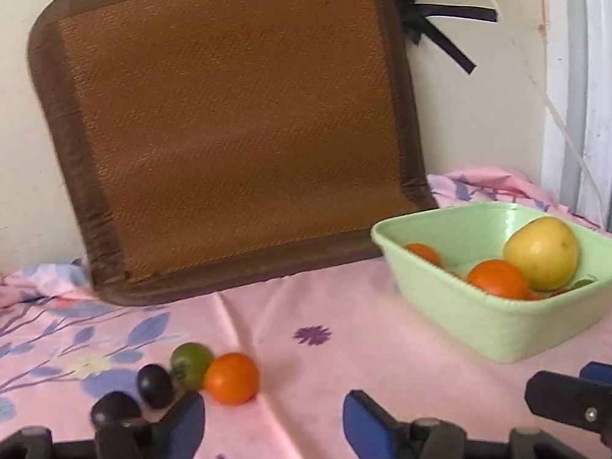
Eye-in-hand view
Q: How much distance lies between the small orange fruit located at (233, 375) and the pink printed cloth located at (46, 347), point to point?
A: 18.1 cm
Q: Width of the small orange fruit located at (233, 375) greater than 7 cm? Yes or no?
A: No
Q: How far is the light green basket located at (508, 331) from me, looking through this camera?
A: 24.2 cm
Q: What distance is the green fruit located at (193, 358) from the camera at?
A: 26.2 cm
